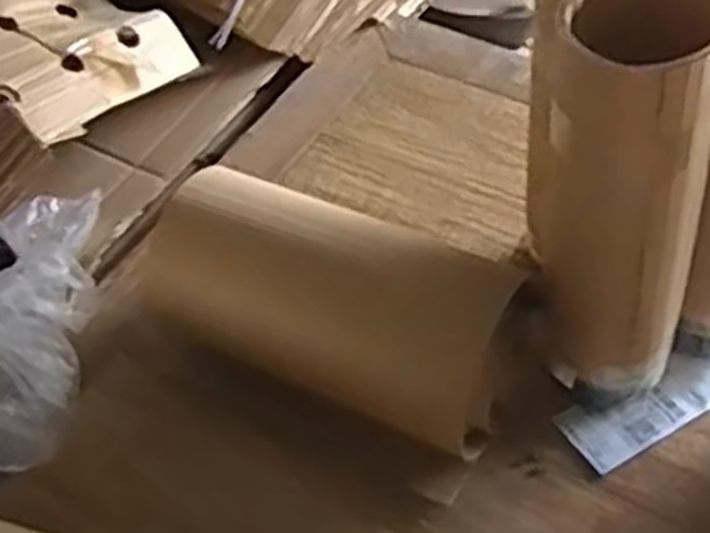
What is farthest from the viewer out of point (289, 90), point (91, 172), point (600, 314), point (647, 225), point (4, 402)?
point (289, 90)

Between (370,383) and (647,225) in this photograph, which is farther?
(370,383)

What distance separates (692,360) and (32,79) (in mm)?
708

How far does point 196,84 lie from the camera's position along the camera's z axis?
1200 millimetres

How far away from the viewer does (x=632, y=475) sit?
3.020 feet

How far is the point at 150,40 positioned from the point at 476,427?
571mm

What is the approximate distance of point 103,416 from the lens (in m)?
1.01

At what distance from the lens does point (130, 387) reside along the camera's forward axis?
1019 mm

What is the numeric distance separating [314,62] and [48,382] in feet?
1.79

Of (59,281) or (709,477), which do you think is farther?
(59,281)

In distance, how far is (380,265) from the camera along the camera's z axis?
92.5cm

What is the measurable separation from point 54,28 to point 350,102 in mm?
361

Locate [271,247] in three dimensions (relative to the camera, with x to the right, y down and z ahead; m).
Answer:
(-0.078, -0.018, 0.954)

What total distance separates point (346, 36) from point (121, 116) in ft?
1.12

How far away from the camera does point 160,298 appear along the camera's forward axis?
3.222ft

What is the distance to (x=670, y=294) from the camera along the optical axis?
852mm

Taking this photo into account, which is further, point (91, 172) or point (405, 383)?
point (91, 172)

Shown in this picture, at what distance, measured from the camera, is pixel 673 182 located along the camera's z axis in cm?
75.7

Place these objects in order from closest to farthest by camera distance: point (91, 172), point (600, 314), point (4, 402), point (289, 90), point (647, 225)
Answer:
point (647, 225) < point (600, 314) < point (4, 402) < point (91, 172) < point (289, 90)

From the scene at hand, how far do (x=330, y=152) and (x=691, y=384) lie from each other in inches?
19.40

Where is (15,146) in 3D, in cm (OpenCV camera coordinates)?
(-35.4, -12.5, 107.2)

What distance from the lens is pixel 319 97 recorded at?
1269 millimetres

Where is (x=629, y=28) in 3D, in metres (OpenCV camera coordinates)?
(0.200, -0.174, 0.748)
